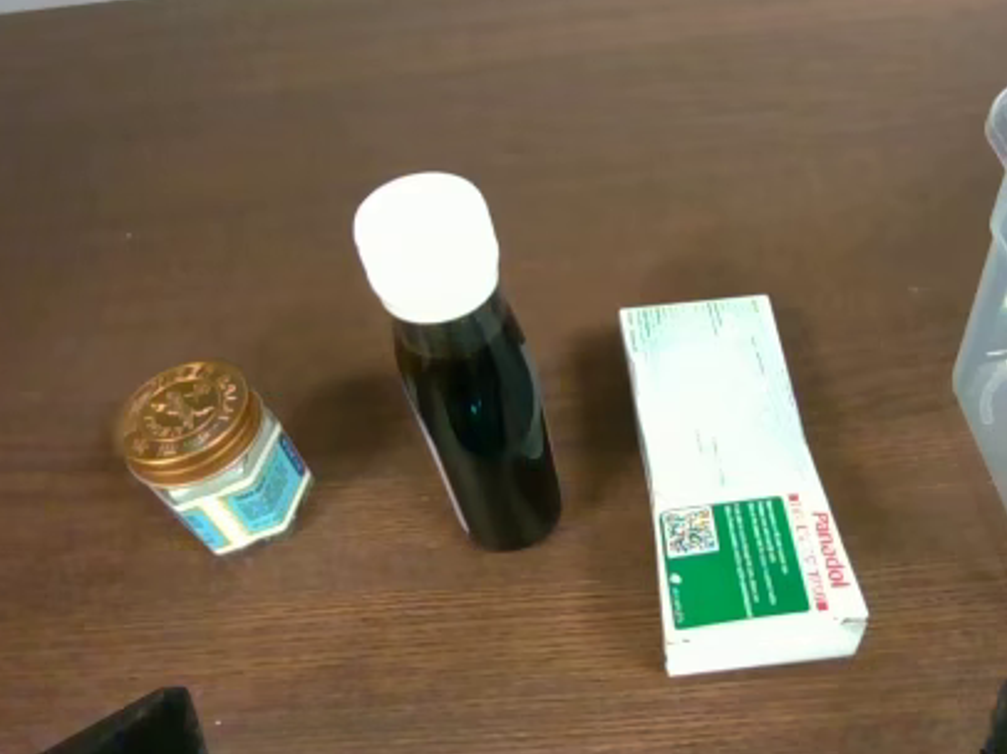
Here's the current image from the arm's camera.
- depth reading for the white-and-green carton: 20.2cm
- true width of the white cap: 2.8cm
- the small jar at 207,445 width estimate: 3.8cm
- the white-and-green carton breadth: 4.5cm
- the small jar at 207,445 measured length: 5.9cm
